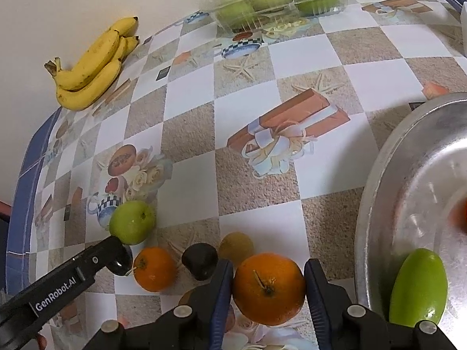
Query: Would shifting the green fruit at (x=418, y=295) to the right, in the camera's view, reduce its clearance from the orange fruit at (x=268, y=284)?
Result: no
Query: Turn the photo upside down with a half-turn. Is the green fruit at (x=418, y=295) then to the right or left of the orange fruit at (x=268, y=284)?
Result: left
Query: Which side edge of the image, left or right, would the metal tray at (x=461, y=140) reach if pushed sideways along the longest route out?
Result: left
